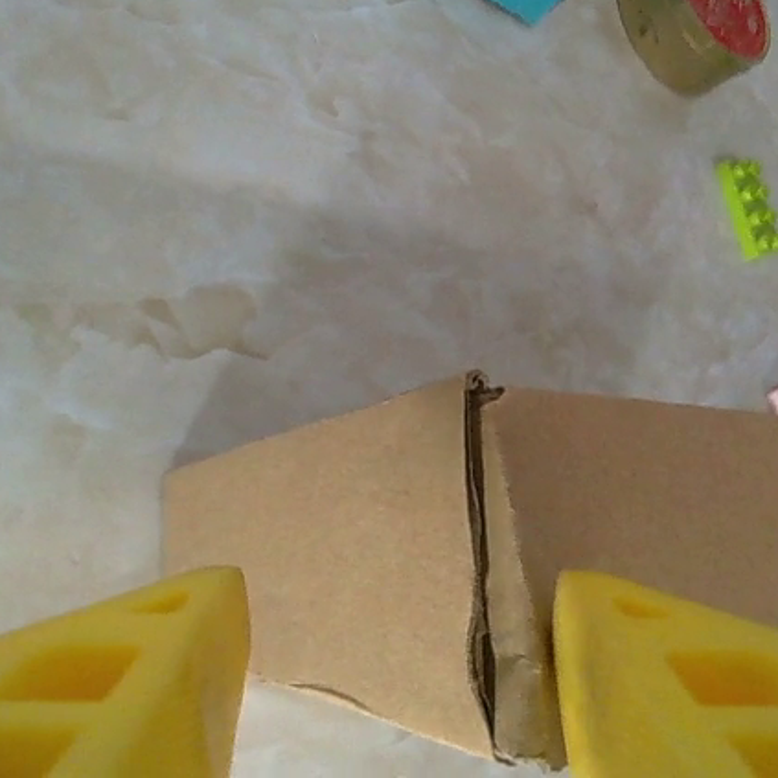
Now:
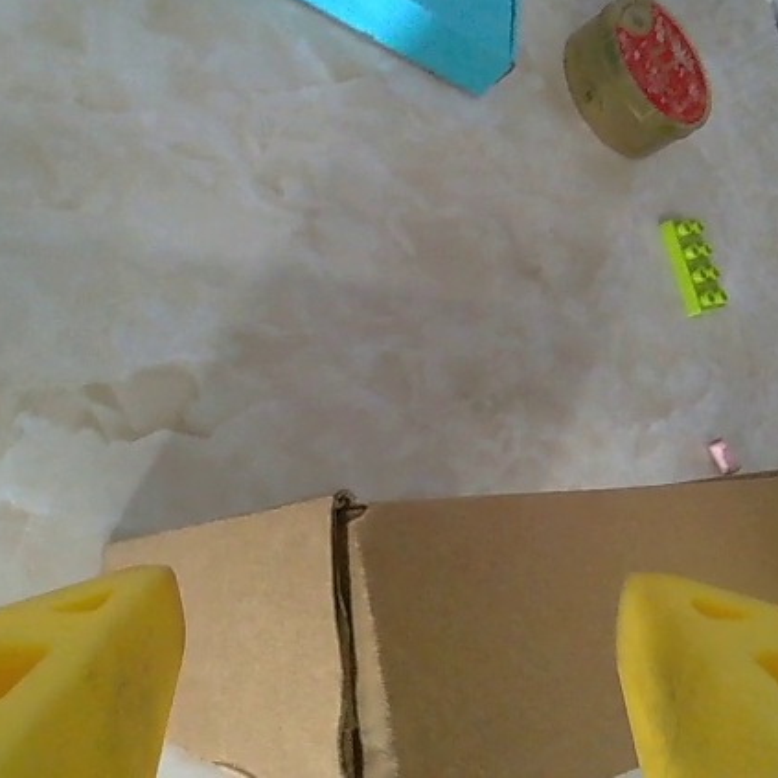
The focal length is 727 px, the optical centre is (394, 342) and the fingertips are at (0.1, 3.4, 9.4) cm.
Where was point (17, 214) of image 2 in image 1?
[69, 121]
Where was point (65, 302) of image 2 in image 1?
[119, 214]
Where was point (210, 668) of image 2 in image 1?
[293, 583]
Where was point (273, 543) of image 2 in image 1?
[382, 437]
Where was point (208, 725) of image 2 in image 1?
[288, 645]
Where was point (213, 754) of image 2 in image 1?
[292, 676]
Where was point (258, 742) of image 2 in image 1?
[354, 657]
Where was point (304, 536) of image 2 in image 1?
[426, 424]
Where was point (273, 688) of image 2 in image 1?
[377, 596]
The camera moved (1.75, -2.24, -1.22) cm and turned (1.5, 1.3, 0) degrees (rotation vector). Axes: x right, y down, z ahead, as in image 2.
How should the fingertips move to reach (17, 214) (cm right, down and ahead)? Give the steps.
Match in image 1: (69, 121)
Lens distortion: small
Without the rotation = (69, 121) rotated by (-1.5, -1.3, 0) degrees = (52, 139)
Shift in y = 139 - 214 = -75 px
Pixels from centre = 139 - 342 = -203 px
Depth = (focal length * move down - pixels from centre * move ahead) / shift = (727 * (-2.24) - (-203) * (-1.22)) / (-75) = (-1628.48 - 247.66) / (-75) = -1876.14 / (-75) = 25.0 cm
Right of the camera ≈ -13.1 cm
Down from the camera ≈ -4.5 cm
From the fingertips = (right, down, depth) - fingertips = (-13.1, -4.5, 25.0) - (0.1, 3.4, 9.4) = (-13.2, -7.9, 15.6) cm
If I closed now, would that point be between the fingertips? no
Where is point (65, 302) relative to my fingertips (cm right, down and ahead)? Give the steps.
Match in image 1: (119, 214)
Lens distortion: small
Without the rotation = (119, 214) rotated by (-1.5, -1.3, 0) degrees = (101, 232)
Shift in y = 232 - 302 = -70 px
Pixels from centre = 232 - 342 = -110 px
Depth = (focal length * move down - pixels from centre * move ahead) / shift = (727 * (-2.24) - (-110) * (-1.22)) / (-70) = (-1628.48 - 134.2) / (-70) = -1762.68 / (-70) = 25.2 cm
Right of the camera = (x - centre x) * depth / focal length = (65 - 394) * 25.2 / 727 = -11.4 cm
Down from the camera = (y - centre y) * depth / focal length = (302 - 342) * 25.2 / 727 = -1.4 cm
From the fingertips = (right, down, depth) - fingertips = (-11.4, -1.4, 25.2) - (0.1, 3.4, 9.4) = (-11.5, -4.8, 15.8) cm
If I closed now, would that point be between the fingertips? no
